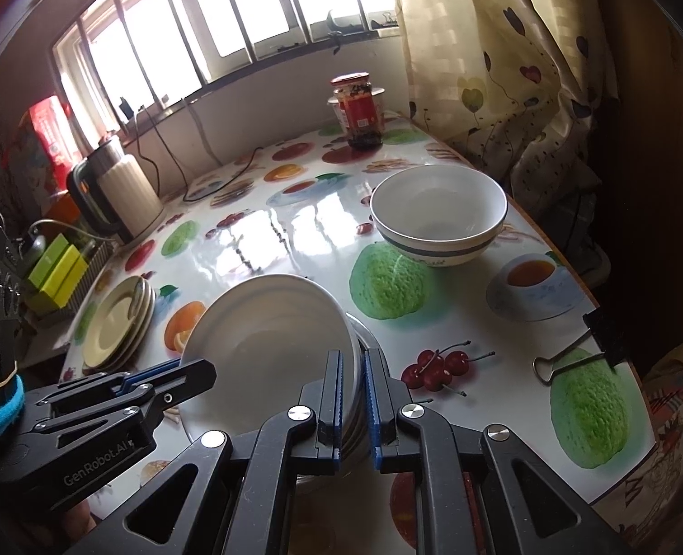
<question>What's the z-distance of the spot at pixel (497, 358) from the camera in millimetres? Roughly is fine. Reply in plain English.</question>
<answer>The spot at pixel (497, 358) appears at a camera distance of 165 mm.</answer>
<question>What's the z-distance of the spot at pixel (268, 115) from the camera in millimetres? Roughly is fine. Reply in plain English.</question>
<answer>The spot at pixel (268, 115) appears at a camera distance of 593 mm.</answer>
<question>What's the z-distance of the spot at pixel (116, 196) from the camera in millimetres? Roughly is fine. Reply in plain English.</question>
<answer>The spot at pixel (116, 196) appears at a camera distance of 412 mm.</answer>
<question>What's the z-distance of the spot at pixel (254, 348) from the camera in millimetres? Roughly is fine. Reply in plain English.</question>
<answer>The spot at pixel (254, 348) appears at a camera distance of 167 mm.</answer>
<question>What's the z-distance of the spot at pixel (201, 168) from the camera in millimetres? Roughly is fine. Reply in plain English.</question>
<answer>The spot at pixel (201, 168) appears at a camera distance of 655 mm.</answer>
